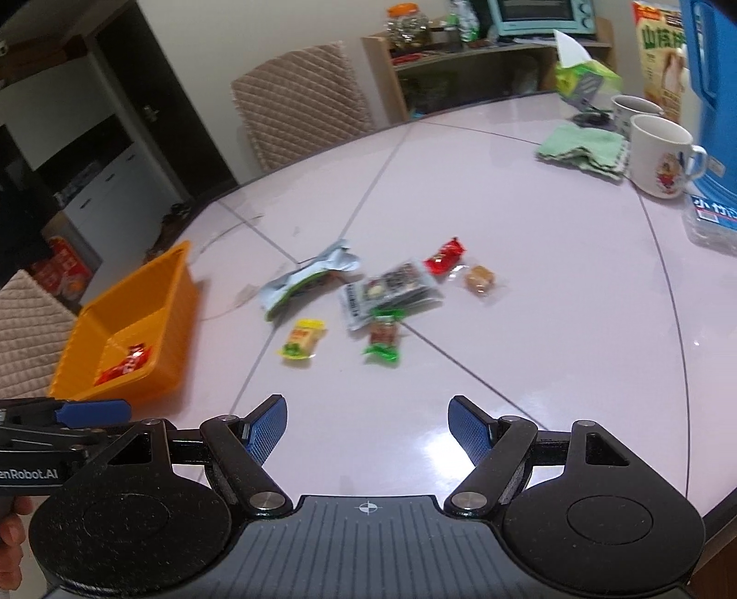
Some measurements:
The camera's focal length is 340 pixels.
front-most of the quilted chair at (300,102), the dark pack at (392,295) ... The dark pack
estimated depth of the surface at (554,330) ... 249 mm
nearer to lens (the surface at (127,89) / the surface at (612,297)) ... The surface at (612,297)
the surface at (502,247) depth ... 321 mm
